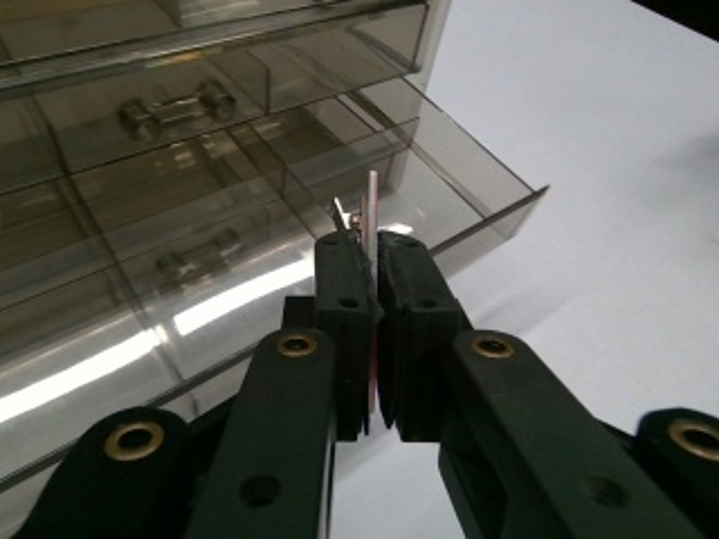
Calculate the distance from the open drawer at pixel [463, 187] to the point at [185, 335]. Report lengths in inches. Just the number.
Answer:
5.2
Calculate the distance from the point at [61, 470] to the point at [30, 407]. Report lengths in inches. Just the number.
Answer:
5.5
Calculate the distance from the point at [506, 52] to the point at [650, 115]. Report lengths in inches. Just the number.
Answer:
4.6
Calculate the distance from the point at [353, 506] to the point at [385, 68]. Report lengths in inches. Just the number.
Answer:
6.4
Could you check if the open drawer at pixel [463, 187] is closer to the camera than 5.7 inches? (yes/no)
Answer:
No.
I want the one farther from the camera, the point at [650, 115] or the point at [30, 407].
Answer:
point at [650, 115]
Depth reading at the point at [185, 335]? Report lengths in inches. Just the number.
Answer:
7.5
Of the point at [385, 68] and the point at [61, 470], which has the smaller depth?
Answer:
point at [61, 470]
